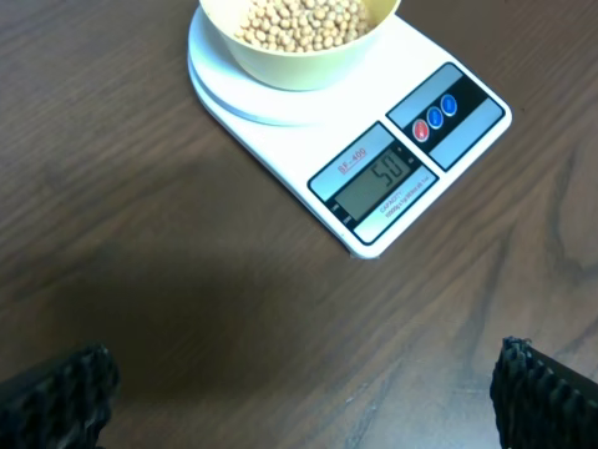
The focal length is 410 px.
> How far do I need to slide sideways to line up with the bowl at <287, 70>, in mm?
11 millimeters to the left, roughly.
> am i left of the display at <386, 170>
yes
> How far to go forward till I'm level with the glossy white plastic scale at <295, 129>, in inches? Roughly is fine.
Approx. 7 inches.
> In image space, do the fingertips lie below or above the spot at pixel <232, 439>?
In the camera image, the fingertips are above the spot at pixel <232, 439>.
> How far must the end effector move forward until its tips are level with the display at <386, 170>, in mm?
The display at <386, 170>: 174 millimeters.
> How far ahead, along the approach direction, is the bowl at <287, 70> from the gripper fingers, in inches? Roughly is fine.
Close to 7 inches.
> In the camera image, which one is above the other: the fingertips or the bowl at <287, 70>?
The bowl at <287, 70> appears above the fingertips in the camera image.
